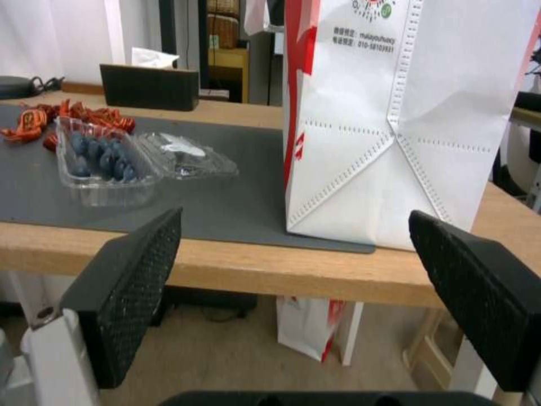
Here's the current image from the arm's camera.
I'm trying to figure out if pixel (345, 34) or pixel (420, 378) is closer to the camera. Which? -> pixel (345, 34)
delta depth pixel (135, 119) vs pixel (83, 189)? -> approximately 346 millimeters
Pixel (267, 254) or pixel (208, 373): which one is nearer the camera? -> pixel (267, 254)
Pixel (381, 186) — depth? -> approximately 289 millimeters
